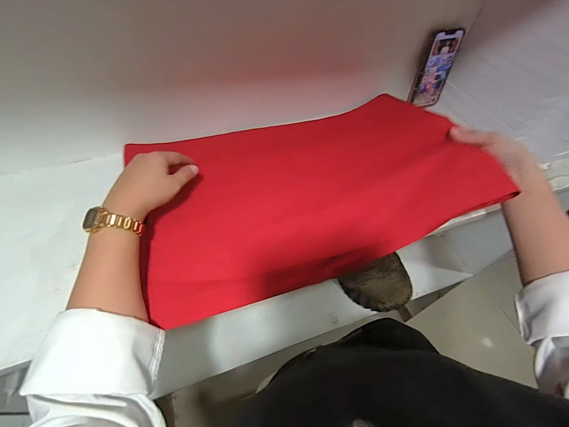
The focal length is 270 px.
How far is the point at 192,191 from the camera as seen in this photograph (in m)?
0.431

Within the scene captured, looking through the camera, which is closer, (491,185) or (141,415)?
(141,415)

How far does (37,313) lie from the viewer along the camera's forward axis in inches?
12.60

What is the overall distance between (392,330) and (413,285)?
0.421 meters

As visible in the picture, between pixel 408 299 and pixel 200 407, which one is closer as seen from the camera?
pixel 408 299

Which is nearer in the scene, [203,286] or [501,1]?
[203,286]

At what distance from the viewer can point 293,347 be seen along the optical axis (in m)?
1.140

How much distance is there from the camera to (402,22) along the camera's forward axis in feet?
2.054

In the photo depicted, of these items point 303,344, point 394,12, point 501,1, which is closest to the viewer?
point 501,1

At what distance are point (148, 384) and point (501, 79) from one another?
71.9cm

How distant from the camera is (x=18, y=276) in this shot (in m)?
0.335

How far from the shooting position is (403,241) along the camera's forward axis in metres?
0.343

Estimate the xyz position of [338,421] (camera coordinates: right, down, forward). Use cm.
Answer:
(4.4, 16.9, 22.3)

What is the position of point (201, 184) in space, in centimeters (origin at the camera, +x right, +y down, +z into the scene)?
(-13.5, -4.7, 44.4)

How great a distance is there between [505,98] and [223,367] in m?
0.873

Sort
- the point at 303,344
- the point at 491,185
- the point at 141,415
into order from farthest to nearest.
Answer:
the point at 303,344 → the point at 491,185 → the point at 141,415

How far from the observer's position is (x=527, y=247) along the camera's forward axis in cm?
36.3

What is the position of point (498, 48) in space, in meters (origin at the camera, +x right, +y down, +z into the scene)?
(0.384, -0.297, 0.495)

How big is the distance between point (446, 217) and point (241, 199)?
0.290 m

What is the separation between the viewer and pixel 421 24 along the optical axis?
1.971 ft

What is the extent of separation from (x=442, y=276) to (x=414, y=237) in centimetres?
70.1

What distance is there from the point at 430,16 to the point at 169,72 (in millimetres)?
596

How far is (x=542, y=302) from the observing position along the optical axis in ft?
1.040
